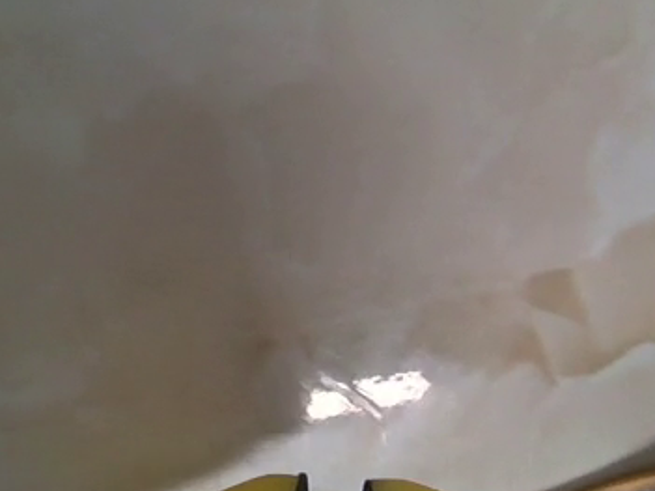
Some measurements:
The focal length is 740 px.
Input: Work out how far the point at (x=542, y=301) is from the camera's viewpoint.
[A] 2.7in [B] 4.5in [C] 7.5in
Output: [B] 4.5in
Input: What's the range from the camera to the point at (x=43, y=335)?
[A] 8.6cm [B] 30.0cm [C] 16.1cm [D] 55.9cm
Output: [A] 8.6cm
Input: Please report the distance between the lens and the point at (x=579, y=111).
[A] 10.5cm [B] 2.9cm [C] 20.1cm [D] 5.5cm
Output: [A] 10.5cm
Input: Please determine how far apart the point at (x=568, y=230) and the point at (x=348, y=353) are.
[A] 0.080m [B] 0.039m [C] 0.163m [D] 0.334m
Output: [B] 0.039m
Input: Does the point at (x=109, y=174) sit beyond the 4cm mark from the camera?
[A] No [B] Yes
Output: [B] Yes
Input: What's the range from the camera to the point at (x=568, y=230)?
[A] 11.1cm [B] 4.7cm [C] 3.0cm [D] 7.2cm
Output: [A] 11.1cm
